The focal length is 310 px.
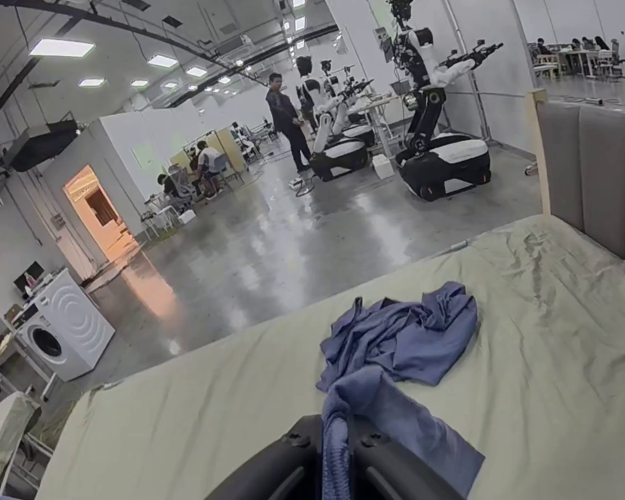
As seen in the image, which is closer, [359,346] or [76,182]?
[359,346]

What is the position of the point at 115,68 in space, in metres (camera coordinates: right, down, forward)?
(-4.916, -4.661, 6.061)

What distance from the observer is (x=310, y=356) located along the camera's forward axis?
0.721 meters

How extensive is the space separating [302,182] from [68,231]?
6.143 m

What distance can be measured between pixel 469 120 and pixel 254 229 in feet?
8.927

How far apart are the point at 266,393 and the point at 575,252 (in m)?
0.840

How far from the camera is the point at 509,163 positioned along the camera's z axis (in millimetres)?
2288

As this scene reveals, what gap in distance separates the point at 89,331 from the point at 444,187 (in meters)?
3.313

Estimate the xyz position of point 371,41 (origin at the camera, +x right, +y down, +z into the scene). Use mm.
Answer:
(975, -3763, 4792)

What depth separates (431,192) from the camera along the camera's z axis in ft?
7.253

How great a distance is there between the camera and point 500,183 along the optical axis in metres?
2.056

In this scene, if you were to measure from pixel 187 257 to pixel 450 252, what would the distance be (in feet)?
11.742

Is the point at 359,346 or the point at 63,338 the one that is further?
the point at 63,338

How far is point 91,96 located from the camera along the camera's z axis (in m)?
6.194

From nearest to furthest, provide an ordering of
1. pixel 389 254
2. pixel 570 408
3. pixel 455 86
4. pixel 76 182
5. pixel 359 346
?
pixel 570 408
pixel 359 346
pixel 389 254
pixel 455 86
pixel 76 182

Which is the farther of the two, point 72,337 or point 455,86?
point 455,86

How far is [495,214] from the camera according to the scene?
1.749m

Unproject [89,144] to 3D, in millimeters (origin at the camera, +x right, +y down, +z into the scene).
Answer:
(-5098, -2574, 5822)

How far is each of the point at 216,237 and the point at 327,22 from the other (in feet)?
20.454

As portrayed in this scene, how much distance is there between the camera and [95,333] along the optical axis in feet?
8.118

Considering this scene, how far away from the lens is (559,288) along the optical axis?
542 millimetres

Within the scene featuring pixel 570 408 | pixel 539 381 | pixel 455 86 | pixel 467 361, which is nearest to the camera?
pixel 570 408

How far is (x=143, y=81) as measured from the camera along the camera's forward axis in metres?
6.426
